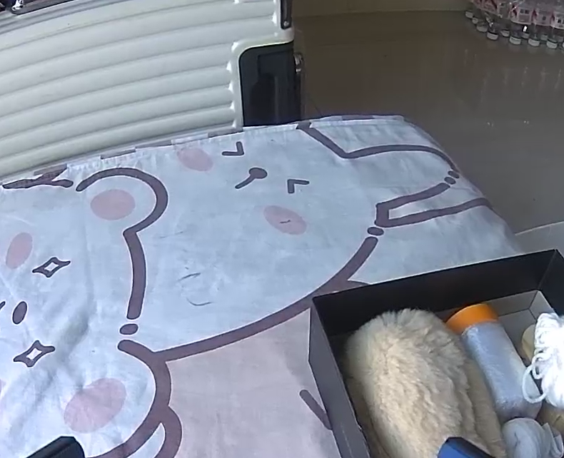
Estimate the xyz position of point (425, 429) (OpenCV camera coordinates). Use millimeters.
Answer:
(77, 103, 260)

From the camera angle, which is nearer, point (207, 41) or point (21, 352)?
point (21, 352)

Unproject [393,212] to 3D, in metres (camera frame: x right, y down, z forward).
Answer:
(0.104, -0.017, 0.497)

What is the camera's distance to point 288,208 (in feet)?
1.658

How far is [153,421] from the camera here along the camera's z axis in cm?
34.0

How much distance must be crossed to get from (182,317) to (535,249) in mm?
416

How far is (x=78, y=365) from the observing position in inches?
14.84

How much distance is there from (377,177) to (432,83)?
0.661 m

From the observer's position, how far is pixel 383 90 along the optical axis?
3.508ft

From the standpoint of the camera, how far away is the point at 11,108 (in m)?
0.510

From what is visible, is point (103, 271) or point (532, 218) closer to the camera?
point (103, 271)

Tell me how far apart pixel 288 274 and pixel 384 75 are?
0.808m

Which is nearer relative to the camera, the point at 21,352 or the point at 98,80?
the point at 21,352

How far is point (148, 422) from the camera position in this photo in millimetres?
340

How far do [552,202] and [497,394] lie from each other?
0.589m

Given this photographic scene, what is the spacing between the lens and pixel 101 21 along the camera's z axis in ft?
1.596

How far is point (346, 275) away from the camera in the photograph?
437 millimetres

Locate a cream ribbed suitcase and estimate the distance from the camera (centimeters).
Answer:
(76,69), 50.9 centimeters
